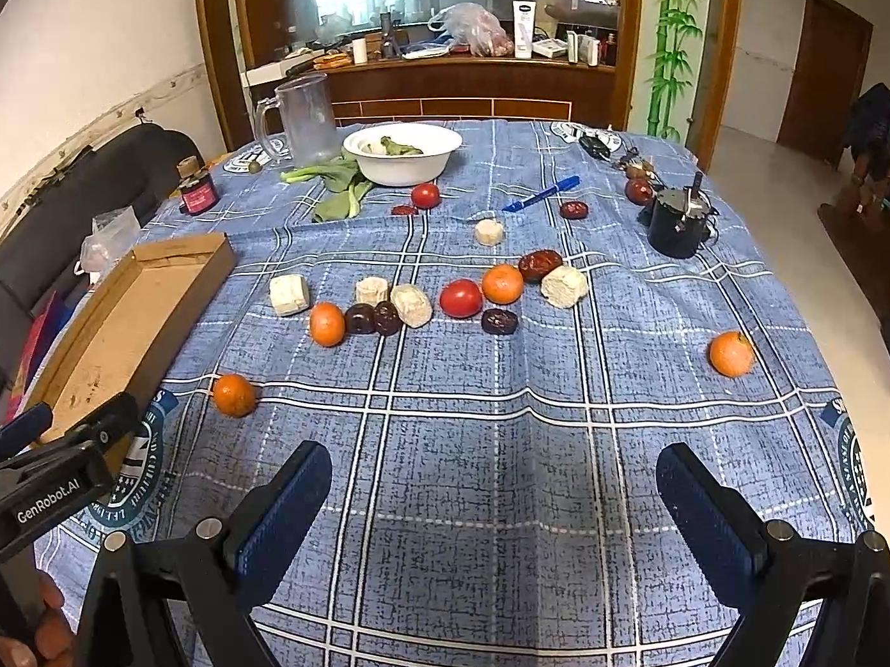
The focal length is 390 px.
Compared with the orange near 500,283, does the blue pen near 571,182 need the focus ring turned more toward infinity? Return JSON. Answer: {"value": "yes"}
For the orange near 500,283 and the blue pen near 571,182 to be equally far from the camera by moving only the blue pen near 571,182, should the blue pen near 571,182 go toward the camera or away from the camera? Return JSON. Answer: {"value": "toward the camera"}
